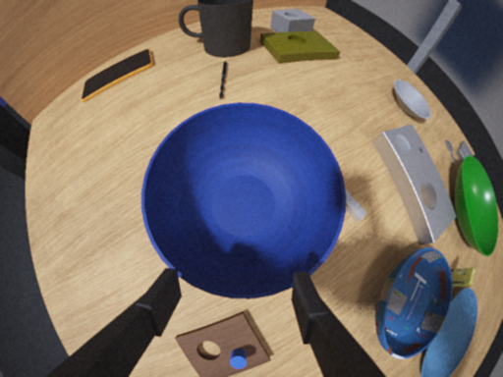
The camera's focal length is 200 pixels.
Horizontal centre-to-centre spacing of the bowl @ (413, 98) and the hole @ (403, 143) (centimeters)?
14.0
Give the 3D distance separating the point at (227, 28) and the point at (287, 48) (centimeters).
10.1
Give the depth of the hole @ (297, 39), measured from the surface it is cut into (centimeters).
1.0
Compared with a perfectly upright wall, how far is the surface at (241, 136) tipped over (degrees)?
34
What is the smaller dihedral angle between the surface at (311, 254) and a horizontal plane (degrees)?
73
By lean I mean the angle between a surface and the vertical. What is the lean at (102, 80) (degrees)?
90
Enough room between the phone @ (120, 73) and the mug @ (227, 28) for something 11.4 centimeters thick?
Nope.
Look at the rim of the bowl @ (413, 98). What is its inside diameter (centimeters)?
8.4
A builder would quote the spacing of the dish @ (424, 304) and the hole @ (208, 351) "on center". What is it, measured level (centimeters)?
23.3
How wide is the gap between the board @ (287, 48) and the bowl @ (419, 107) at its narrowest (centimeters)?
11.0
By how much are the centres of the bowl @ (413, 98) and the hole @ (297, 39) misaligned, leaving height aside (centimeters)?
23.3
